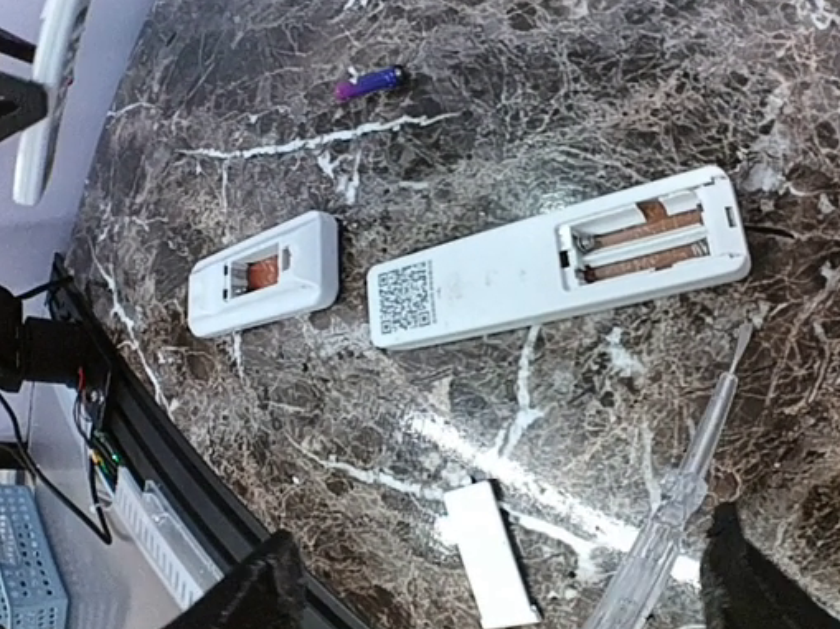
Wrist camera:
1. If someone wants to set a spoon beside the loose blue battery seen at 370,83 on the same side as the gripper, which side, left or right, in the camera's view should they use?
Right.
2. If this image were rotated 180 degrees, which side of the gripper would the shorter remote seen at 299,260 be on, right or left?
Right.
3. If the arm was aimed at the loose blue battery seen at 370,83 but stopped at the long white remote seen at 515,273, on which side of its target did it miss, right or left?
Right.
